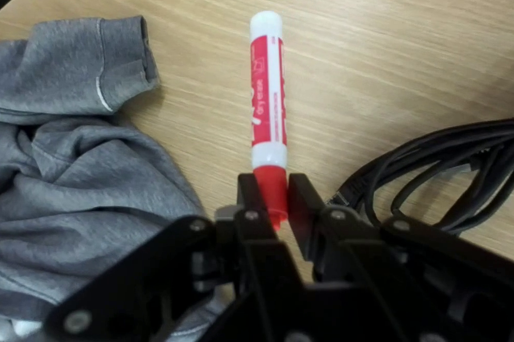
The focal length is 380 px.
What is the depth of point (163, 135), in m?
0.34
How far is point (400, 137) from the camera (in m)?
0.29
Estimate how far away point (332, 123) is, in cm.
30.3
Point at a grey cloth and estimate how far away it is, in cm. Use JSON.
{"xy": [79, 188], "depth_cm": 27.7}
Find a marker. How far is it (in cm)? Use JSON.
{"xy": [267, 81], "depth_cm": 18.0}
